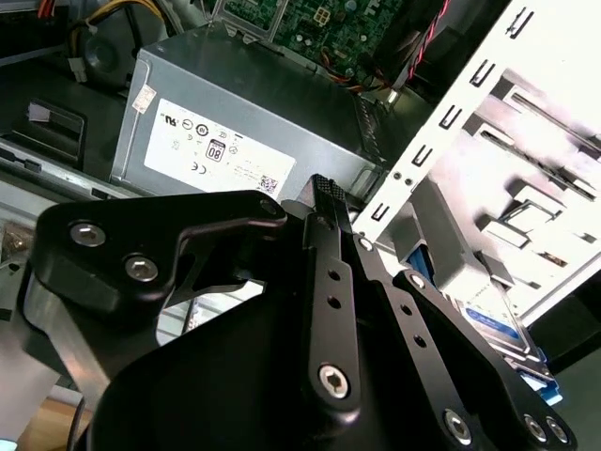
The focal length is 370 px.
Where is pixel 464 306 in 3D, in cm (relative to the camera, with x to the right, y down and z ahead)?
(14.3, 7.2, 32.0)

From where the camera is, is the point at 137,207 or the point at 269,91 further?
the point at 269,91

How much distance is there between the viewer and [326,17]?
0.28 m

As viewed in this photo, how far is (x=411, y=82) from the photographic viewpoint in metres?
0.18

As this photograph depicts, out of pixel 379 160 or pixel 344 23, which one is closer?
pixel 379 160

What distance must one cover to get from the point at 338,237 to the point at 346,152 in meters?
0.09

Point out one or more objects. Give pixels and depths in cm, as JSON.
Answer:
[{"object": "disk", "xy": [495, 322], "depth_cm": 32.6}]

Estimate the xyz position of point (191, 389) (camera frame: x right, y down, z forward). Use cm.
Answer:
(-1.8, 2.7, 6.0)

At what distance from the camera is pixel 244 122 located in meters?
0.20

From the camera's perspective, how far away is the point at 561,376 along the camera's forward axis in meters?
1.68

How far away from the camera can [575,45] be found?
1.006 ft

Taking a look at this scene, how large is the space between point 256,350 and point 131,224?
3.9cm

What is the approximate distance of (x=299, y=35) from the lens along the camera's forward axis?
0.28 metres

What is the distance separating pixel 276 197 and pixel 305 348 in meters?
0.16

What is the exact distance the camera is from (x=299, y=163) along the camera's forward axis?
207 mm

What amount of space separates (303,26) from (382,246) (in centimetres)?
24.7

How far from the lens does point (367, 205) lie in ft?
0.66

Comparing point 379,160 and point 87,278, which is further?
point 379,160
